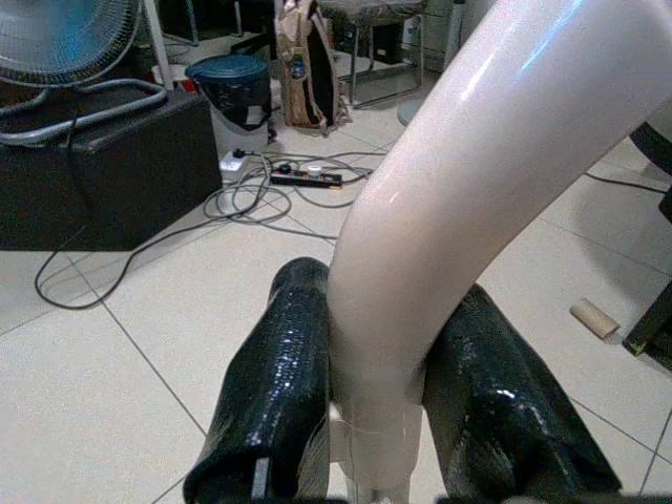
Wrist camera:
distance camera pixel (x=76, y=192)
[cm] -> 93.9 cm.
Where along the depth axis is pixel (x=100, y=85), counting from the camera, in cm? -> Approximately 107.2 cm.
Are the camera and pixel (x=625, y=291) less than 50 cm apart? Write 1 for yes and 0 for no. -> 0
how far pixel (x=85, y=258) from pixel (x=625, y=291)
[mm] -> I get 1276 mm.
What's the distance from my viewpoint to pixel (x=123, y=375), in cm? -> Roughly 79.9 cm from the viewpoint.
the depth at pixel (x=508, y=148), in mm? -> Depth: 56 mm.
